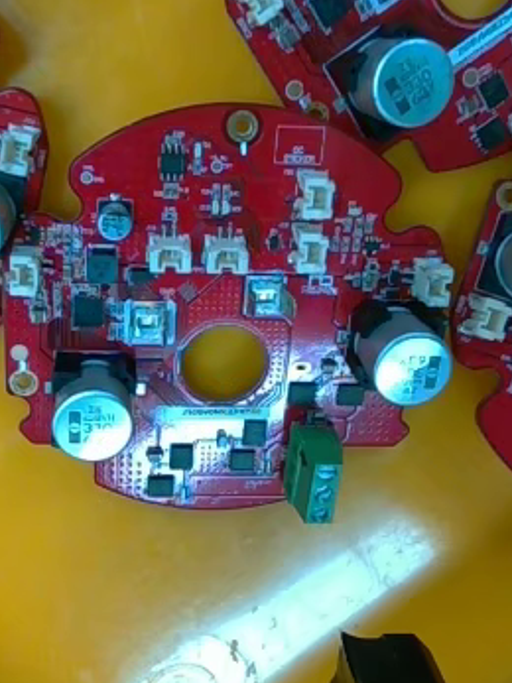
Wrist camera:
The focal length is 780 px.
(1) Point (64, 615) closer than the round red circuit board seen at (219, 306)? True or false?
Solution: False.
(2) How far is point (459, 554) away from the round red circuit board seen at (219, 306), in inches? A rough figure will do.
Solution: 4 in
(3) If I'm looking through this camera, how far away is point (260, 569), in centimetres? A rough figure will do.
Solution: About 19 cm.
